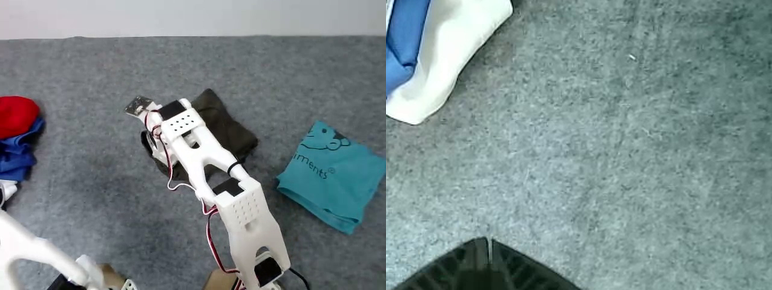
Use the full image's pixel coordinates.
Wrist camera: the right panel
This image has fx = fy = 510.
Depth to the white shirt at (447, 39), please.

22.9 cm.

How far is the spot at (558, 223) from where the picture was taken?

25.8 cm.

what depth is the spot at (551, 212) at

25.8 cm.

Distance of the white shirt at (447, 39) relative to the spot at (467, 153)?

6.0 cm.

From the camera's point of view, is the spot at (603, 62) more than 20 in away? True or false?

False.

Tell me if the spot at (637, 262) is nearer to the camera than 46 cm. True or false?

True.

